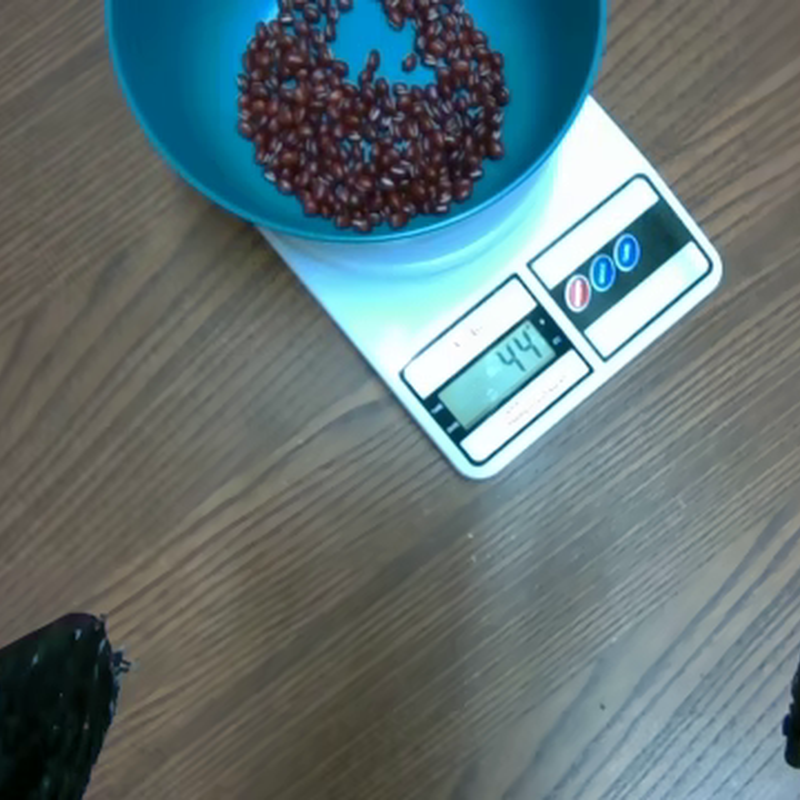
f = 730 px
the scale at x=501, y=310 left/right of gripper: Right.
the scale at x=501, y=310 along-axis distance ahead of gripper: 22.9 cm.
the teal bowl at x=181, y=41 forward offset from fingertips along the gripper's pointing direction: 23.2 cm.
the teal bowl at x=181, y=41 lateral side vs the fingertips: Left.
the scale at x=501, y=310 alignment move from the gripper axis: 1.5 cm to the right, 3.0 cm down.
